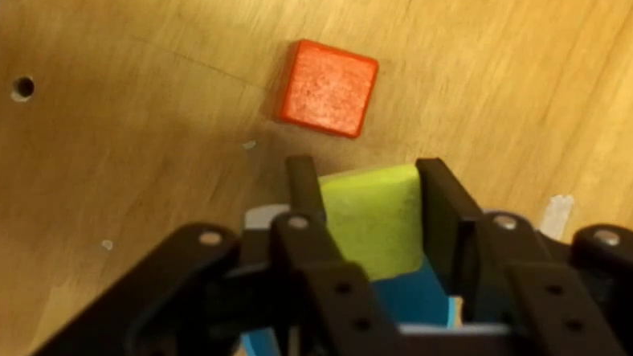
Input: Compute the depth of the spot at pixel (413, 296) in camera coordinates. Measure in cm.
Output: ~21.2 centimetres.
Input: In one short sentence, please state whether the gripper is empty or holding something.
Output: The gripper is holding a yellow-green block between its fingers.
Input: Please estimate how far point (433, 186) lies from the spot at pixel (413, 296). Measure in cm.
Output: ~6.8 centimetres.
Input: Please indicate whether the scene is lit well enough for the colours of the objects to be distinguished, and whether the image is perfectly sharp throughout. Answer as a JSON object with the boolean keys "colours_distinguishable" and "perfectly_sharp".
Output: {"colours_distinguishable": true, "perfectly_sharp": false}
Input: What's the distance from my viewpoint to point (433, 186)? Measure in cm.
Output: ~15.7 centimetres.
Input: When you look at this picture and think about how far things are from the camera, which would you say is nearer, point (63, 203) or point (425, 210)?
Output: Point (425, 210).
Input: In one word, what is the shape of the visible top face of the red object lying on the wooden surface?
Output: Square
